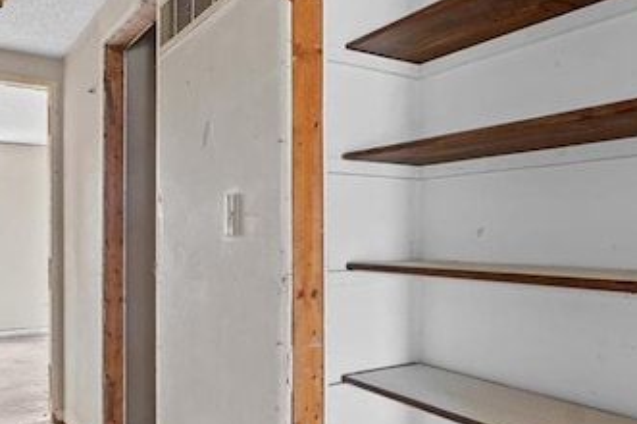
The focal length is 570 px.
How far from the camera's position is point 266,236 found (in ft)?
5.09

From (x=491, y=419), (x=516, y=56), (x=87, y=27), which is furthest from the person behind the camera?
(x=87, y=27)

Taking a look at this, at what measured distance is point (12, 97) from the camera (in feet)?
15.1

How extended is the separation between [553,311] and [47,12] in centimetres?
287

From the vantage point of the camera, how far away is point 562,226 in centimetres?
143

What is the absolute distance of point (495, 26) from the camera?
4.78 feet

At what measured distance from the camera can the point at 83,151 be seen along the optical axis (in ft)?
10.8

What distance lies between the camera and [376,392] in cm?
149

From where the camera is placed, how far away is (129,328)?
3.09 meters

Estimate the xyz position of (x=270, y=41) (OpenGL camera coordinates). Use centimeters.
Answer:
(-13, 45, -155)

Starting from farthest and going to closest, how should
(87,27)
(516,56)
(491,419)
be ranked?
(87,27) → (516,56) → (491,419)

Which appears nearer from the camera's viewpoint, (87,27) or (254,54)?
(254,54)

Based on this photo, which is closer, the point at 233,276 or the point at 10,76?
the point at 233,276

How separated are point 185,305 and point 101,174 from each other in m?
1.30

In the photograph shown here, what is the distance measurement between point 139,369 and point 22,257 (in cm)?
464

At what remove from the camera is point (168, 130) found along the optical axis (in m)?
2.15

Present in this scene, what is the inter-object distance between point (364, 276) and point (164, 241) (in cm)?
88

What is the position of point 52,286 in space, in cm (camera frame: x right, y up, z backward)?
(-175, -49, -362)

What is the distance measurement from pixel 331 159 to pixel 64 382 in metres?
2.89

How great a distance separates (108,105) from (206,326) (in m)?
1.64

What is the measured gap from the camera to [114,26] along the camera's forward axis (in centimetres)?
279

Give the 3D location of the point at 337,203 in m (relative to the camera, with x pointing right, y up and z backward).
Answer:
(0.05, 0.02, -1.63)

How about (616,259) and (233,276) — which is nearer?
(616,259)
